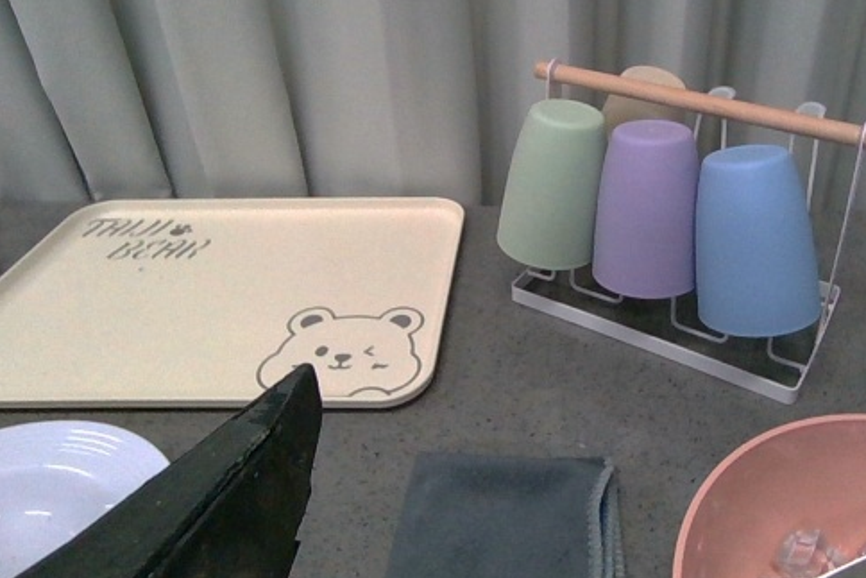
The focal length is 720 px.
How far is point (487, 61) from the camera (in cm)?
67.0
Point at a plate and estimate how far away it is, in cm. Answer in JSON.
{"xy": [40, 473], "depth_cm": 41.8}
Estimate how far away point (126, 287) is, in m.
0.604
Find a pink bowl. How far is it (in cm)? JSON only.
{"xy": [809, 518], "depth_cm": 33.8}
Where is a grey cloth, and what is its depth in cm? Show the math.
Pixel: (496, 546)
Endpoints: (390, 548), (621, 548)
Span in the image = 621 - 390 = 231 px
Real span ≈ 12.2 cm
Distance = focal length × real span / span in the image = 720 × 12.2 / 231 = 38.0 cm
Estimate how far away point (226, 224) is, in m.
0.690
